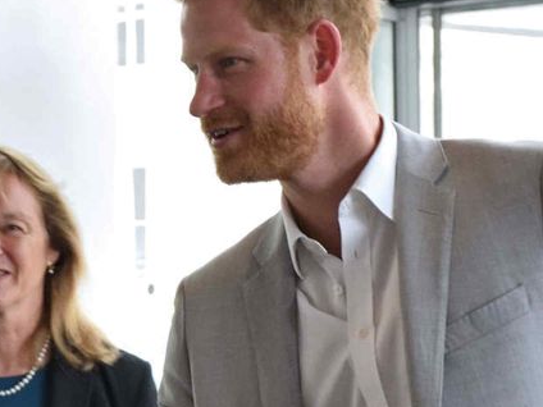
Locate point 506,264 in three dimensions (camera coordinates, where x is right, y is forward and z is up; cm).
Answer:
(29, 209, -8)

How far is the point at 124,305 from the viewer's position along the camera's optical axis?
21.0 feet

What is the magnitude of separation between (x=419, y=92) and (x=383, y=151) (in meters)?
6.42

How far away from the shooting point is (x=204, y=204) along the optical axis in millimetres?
9790

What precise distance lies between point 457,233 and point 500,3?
642cm

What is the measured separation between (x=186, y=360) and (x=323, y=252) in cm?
27

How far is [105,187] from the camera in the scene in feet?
19.2

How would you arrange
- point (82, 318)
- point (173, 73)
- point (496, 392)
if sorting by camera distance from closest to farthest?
point (496, 392), point (82, 318), point (173, 73)

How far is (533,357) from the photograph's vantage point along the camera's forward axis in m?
2.05

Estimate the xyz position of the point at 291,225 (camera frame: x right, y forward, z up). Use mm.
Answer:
(26, 2253, -31)

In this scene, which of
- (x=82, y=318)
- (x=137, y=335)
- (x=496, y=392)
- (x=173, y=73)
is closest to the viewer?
(x=496, y=392)

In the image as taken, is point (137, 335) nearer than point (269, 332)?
No

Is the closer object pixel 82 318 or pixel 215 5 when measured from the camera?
pixel 215 5

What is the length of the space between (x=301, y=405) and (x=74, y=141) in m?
3.63

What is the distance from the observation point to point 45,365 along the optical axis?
10.9 ft

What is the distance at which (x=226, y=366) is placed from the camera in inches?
86.7

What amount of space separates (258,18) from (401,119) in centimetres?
656

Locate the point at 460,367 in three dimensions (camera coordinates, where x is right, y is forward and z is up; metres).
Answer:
(0.23, 2.04, -0.20)

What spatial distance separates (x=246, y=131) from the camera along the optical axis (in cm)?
226

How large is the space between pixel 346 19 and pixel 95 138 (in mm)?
3491

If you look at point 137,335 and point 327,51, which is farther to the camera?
point 137,335

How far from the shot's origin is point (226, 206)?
31.5 feet

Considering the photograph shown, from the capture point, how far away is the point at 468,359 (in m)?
2.04
